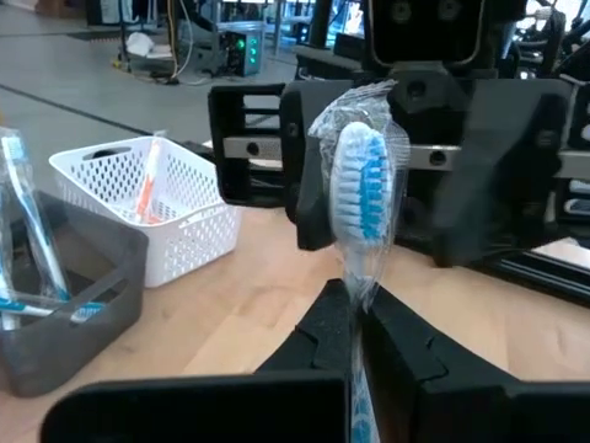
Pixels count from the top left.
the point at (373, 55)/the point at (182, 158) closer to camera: The point at (373, 55).
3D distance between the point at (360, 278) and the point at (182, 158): 47.1 centimetres.
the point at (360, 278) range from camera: 9.9 centimetres.
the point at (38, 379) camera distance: 30.0 centimetres.
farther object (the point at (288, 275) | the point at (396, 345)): The point at (288, 275).
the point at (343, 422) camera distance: 3.7 centimetres.
